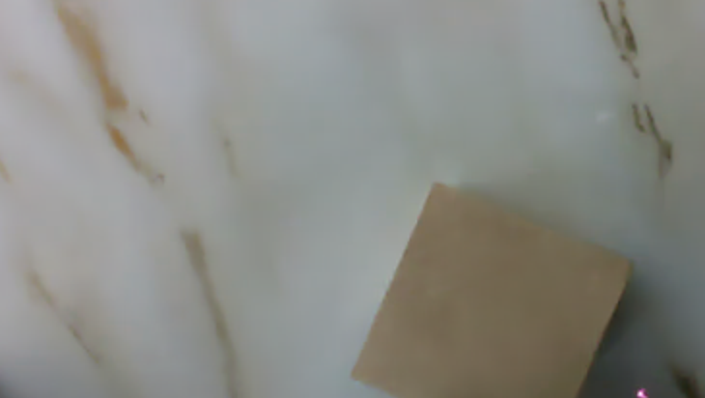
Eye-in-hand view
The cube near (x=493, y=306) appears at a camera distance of 23.7 centimetres.
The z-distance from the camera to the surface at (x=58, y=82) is 32.5 centimetres.
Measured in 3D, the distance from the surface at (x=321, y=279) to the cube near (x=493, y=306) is 8.9 centimetres.
